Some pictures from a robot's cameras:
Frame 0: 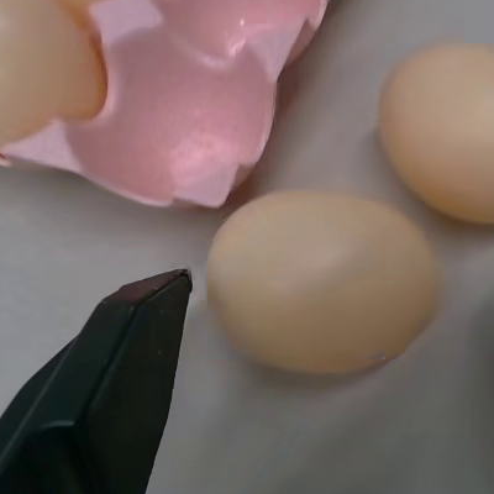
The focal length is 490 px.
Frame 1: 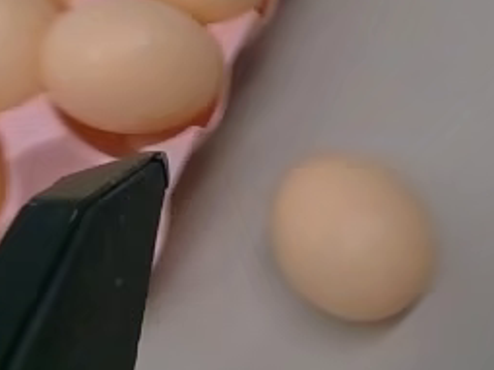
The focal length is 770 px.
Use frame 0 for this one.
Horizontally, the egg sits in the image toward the right.
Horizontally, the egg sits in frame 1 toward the right.
